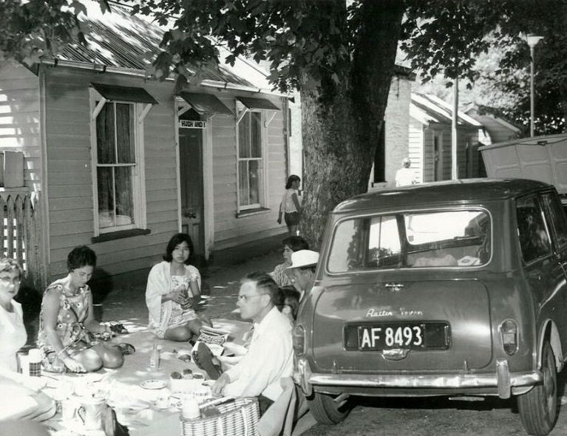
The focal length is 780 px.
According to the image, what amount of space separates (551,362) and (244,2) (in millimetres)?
5721

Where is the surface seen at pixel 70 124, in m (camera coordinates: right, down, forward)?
(-3.00, -1.32, 11.02)

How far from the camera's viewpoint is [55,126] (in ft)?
35.4

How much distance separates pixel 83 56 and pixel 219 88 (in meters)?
3.77

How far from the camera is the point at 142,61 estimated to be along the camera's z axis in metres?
11.9

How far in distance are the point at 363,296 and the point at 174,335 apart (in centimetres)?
364

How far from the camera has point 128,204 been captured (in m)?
12.4

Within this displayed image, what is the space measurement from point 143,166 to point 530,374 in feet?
27.7

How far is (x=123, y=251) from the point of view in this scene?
39.6 feet

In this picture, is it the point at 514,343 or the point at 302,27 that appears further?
the point at 302,27

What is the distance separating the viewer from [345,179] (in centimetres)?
960

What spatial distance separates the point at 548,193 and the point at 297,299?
248 centimetres

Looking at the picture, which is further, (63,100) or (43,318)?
(63,100)

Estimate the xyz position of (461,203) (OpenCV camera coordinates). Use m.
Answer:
(1.35, -0.11, 5.94)

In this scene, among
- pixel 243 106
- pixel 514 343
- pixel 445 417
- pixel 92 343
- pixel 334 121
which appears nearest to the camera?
pixel 514 343

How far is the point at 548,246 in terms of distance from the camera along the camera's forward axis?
645cm

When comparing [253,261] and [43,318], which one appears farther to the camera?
[253,261]

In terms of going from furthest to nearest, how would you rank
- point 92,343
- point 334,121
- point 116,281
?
point 116,281 → point 334,121 → point 92,343

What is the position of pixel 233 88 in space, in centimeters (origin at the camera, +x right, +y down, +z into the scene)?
(-92, -236, 1428)

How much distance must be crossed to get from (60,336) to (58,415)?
1.38 m

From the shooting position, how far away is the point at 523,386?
5266 millimetres

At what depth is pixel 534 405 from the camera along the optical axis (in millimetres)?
5516

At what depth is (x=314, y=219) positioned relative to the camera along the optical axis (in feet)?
31.9
